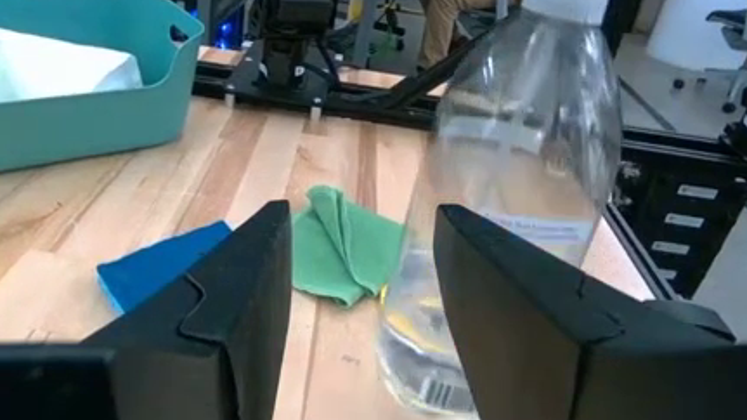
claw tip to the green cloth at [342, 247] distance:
36.3cm
